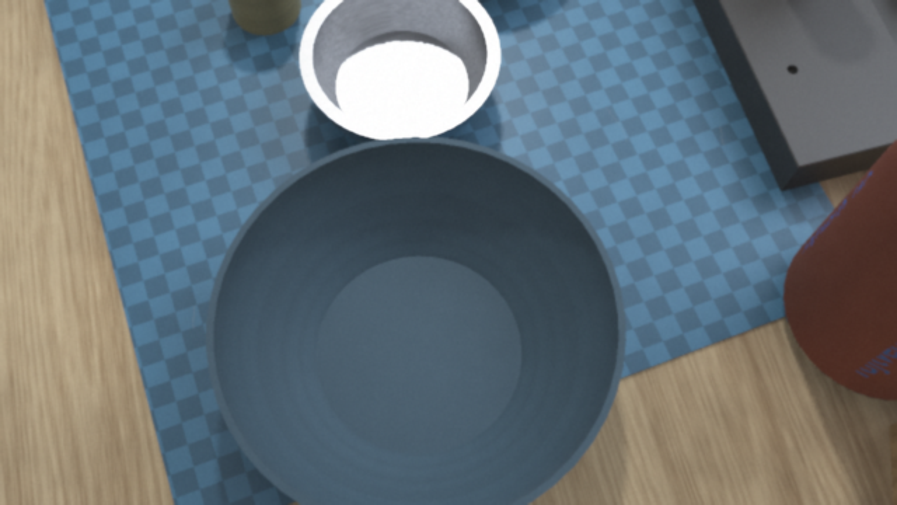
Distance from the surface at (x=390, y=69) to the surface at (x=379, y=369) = 13.4 cm
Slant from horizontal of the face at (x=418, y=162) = 62°
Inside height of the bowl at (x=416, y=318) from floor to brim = 3.8 cm
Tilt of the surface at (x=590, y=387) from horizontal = 57°
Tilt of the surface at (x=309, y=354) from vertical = 53°
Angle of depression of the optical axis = 67°
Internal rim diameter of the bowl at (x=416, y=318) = 14.0 cm
